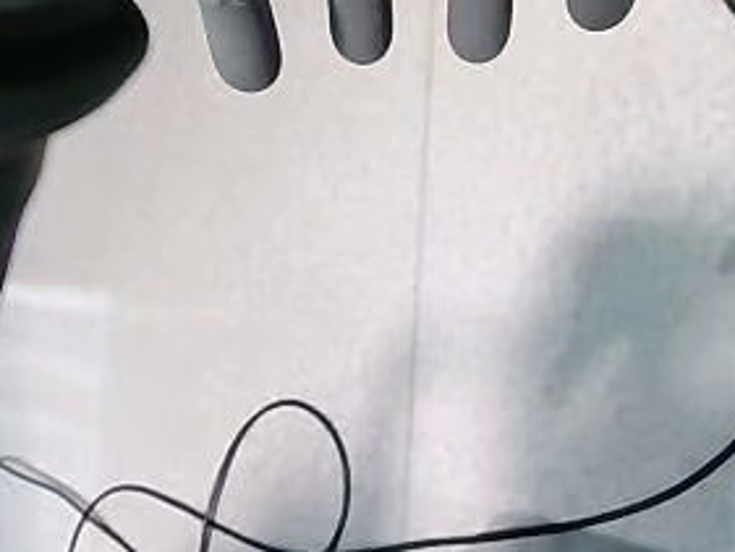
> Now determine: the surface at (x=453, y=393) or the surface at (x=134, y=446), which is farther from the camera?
the surface at (x=134, y=446)
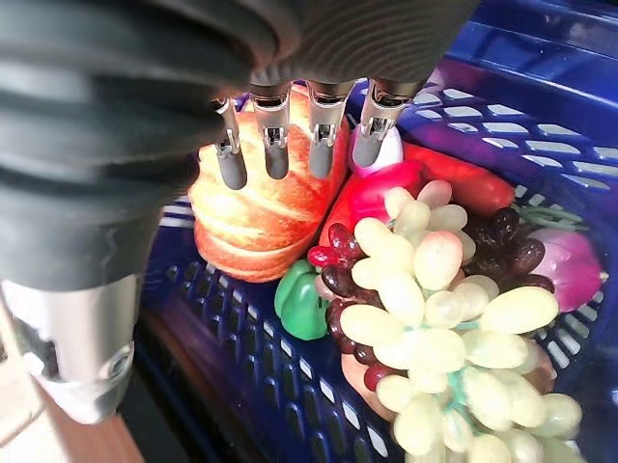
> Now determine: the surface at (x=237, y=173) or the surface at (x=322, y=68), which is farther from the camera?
the surface at (x=237, y=173)
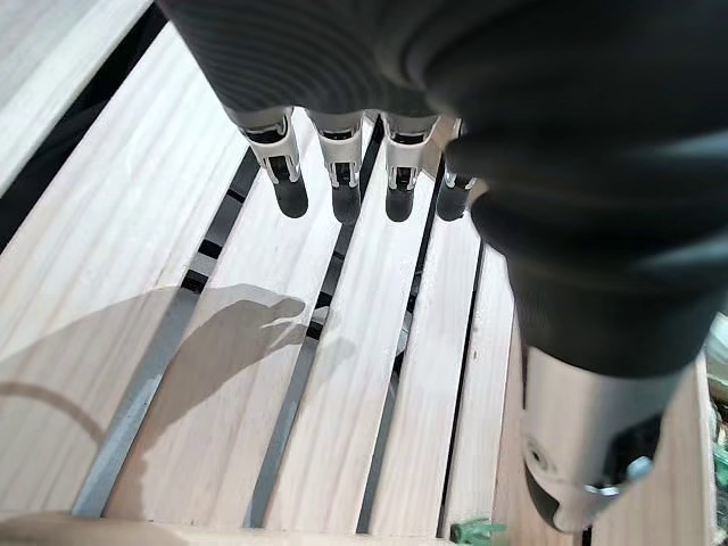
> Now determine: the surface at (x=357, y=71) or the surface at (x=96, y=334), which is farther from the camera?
the surface at (x=96, y=334)
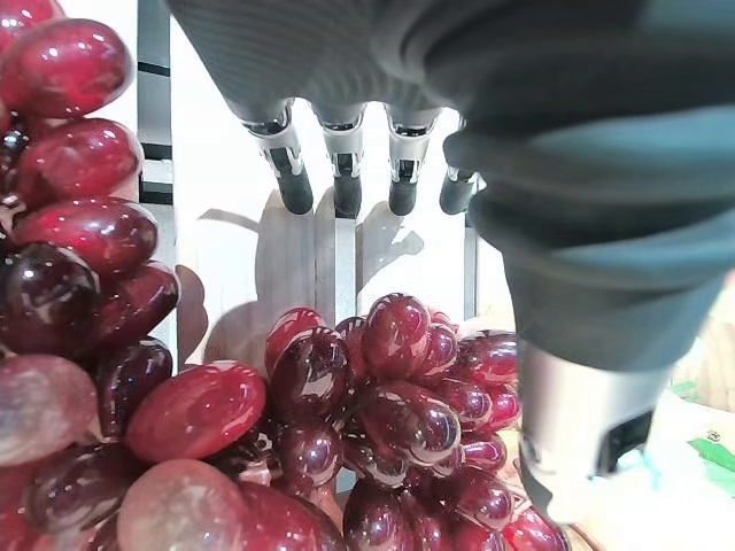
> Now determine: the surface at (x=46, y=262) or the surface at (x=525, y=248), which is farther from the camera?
the surface at (x=46, y=262)
